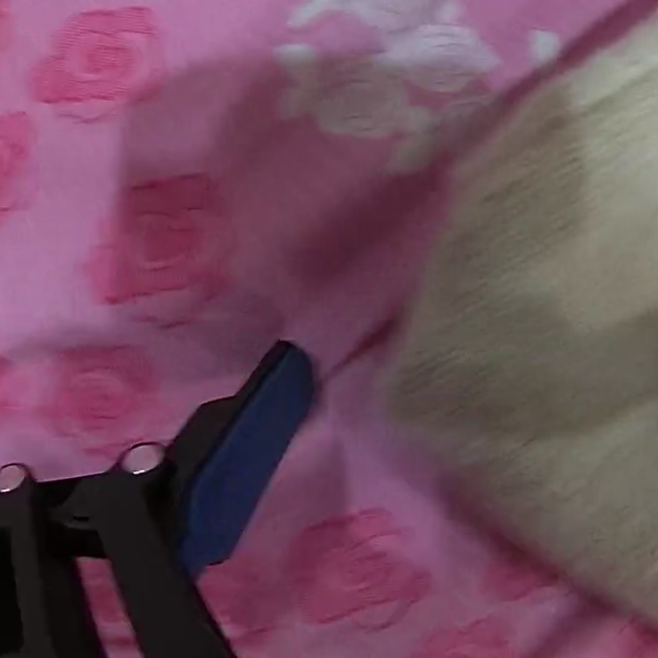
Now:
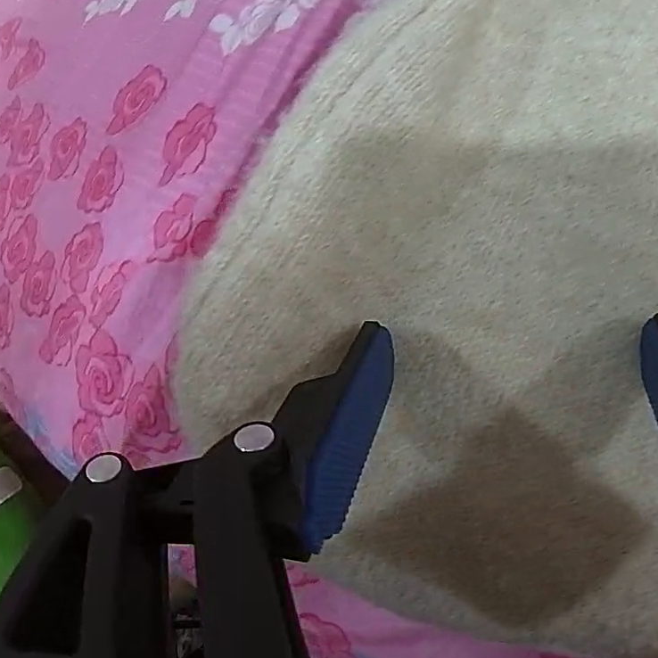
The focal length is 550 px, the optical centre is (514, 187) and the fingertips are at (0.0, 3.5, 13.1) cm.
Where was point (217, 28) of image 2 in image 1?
[287, 50]
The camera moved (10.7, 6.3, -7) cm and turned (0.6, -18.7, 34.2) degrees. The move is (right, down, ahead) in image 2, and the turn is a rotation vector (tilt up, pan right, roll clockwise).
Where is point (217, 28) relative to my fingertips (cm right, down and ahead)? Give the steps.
In image 1: (287, 50)
Lens distortion: too large to triangulate
Depth by eye: about 21.1 cm
Right of the camera: about -13.1 cm
Down from the camera: about -7.1 cm
Offset = (right, down, depth) - fingertips = (-13.1, -7.1, 21.1) - (0.0, 3.5, 13.1) = (-13.1, -10.6, 8.0) cm
Would closing now pinch that exact spot? no
